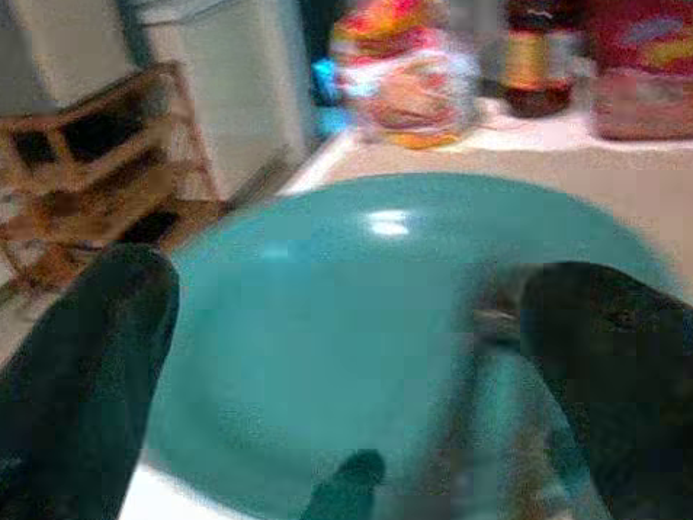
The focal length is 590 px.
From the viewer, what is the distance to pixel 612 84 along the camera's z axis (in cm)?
41.0

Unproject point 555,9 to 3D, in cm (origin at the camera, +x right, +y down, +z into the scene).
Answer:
(15.5, -18.7, 44.2)

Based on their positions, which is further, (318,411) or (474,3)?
(474,3)

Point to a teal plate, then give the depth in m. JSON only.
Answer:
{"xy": [340, 313], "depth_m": 0.290}

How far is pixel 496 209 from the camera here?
312mm

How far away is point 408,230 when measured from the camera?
1.076ft

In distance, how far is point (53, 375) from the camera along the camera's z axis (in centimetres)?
6.6

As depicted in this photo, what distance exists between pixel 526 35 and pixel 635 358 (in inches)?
17.14

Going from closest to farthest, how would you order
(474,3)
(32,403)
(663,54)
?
(32,403) → (663,54) → (474,3)

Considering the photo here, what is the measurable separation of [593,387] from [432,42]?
0.408 meters

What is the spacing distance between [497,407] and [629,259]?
0.306 feet

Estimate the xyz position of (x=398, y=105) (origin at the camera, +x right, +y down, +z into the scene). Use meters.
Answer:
(0.039, -0.119, 0.452)

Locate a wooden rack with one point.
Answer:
(84,175)

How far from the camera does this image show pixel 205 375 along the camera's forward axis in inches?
9.91

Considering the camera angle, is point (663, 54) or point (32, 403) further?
point (663, 54)

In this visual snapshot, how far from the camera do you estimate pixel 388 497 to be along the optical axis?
0.188 metres

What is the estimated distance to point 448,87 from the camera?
1.458 feet

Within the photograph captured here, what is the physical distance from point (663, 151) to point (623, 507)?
381 mm

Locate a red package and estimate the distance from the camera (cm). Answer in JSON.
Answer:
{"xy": [689, 35], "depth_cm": 37.8}

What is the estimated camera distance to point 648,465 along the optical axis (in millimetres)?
72
